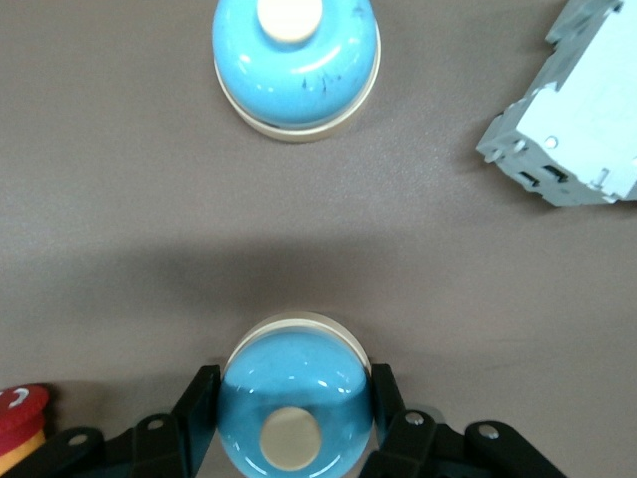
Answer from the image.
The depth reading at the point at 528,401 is 0.163 meters.
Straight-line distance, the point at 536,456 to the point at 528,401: 0.079 meters.
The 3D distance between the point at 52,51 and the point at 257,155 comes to 0.094 meters.
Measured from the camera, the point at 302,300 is 0.162 meters away.
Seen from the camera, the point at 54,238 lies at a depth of 0.162 meters.
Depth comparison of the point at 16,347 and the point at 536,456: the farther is the point at 16,347.
